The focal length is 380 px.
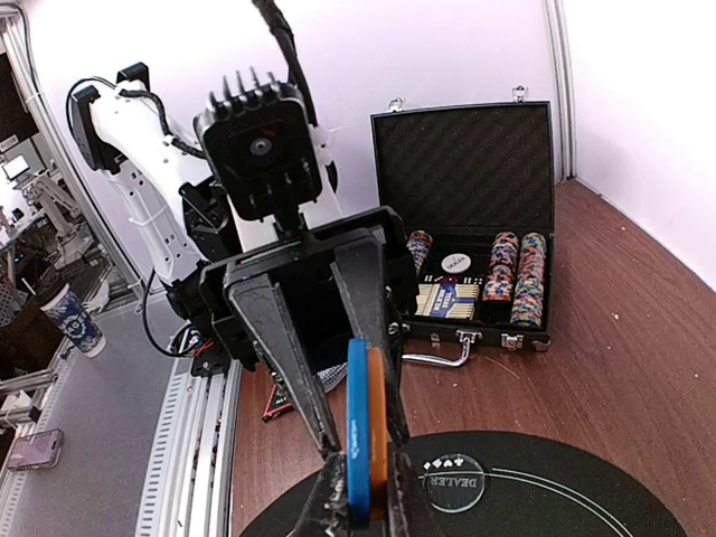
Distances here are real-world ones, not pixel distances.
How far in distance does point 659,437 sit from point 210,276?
43.3 centimetres

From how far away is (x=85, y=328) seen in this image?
2.100 feet

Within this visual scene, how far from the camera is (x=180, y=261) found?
502 millimetres

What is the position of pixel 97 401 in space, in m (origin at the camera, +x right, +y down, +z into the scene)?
(-0.487, 0.250, 0.552)

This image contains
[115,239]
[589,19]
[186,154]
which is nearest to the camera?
[186,154]

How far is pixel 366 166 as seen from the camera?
2.363 feet

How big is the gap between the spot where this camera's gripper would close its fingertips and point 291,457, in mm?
364

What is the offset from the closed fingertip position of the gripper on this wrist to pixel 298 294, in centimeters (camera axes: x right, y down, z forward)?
(-3.1, -4.1, 8.1)

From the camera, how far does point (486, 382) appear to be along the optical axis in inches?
16.41

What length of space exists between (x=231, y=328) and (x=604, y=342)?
43.2 centimetres

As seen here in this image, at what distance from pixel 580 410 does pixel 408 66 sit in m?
0.60

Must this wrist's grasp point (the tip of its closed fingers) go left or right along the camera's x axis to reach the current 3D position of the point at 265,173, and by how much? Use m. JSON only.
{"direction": "left", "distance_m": 0.038}

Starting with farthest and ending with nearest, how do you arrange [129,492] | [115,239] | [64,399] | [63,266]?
[63,266] > [115,239] > [64,399] > [129,492]

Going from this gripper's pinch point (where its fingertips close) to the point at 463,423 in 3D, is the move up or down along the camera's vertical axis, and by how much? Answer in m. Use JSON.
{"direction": "down", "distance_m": 0.119}

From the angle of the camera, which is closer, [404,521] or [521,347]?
[404,521]

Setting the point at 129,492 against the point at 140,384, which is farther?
the point at 140,384

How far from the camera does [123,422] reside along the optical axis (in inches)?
19.64

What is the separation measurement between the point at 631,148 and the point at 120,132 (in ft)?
2.44

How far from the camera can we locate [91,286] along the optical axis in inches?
36.69

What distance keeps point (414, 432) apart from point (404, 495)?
354 mm

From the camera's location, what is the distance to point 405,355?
47.3 cm

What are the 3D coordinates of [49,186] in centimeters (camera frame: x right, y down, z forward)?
(-113.5, -28.6, 103.4)

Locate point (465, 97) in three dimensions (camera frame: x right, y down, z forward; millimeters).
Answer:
(198, -320, 663)

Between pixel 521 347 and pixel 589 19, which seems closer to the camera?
pixel 521 347

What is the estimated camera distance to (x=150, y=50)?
0.53 meters

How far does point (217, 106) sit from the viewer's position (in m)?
0.11

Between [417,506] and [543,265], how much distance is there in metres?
0.49
